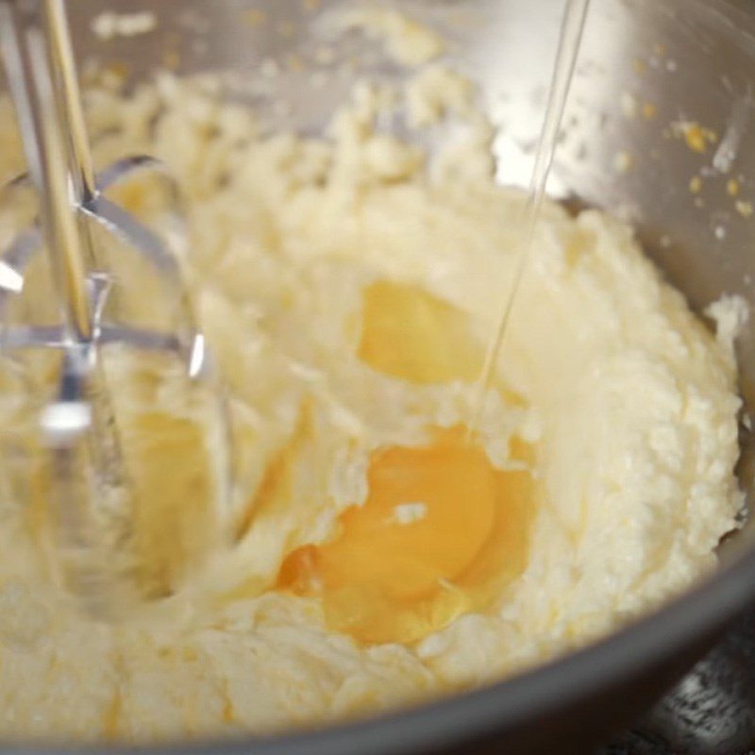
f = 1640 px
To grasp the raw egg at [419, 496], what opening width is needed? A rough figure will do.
About 5cm.
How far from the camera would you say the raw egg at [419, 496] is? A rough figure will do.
About 36cm from the camera.
